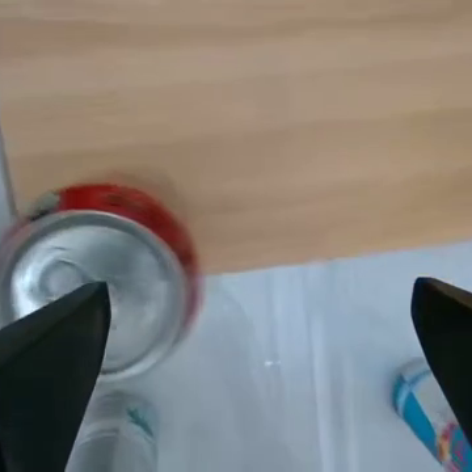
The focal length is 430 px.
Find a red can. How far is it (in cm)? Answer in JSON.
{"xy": [97, 234], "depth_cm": 12.2}
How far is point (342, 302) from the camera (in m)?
0.312
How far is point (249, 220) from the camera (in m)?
0.247
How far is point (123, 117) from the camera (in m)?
0.229
